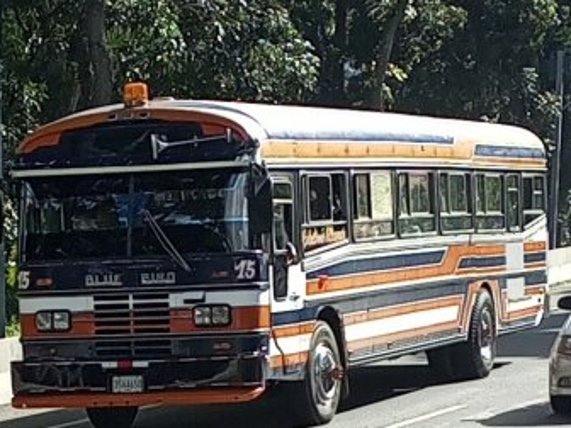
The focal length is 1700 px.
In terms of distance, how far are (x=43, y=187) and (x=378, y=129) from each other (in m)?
4.26

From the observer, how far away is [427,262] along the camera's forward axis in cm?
1937

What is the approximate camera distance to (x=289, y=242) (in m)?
15.7

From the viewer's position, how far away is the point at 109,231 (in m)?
15.2

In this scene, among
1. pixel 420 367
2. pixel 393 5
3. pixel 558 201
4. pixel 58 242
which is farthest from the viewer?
pixel 558 201

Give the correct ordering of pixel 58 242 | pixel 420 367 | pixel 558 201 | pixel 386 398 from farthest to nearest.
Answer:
pixel 558 201 → pixel 420 367 → pixel 386 398 → pixel 58 242

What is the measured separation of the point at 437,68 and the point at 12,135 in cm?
2061

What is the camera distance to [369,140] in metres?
17.9

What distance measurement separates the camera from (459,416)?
16.6 meters

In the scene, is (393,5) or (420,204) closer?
(420,204)

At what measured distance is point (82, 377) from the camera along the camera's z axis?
15119 mm

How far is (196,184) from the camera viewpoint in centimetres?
1509

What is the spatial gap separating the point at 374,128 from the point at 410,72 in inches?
1239

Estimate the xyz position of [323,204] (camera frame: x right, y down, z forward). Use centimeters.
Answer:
(37, -9, 1668)

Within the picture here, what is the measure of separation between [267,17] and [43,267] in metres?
19.7

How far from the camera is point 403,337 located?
1862 cm

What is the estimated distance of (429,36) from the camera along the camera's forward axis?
4810cm

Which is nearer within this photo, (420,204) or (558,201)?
(420,204)

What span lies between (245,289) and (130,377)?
4.22 ft

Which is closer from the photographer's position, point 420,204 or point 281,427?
point 281,427

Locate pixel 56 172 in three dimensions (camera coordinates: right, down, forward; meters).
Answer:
(-2.07, -0.38, 15.43)

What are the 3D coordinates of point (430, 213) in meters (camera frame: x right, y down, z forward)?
(1.68, -0.01, 19.66)

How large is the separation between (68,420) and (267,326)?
403 cm
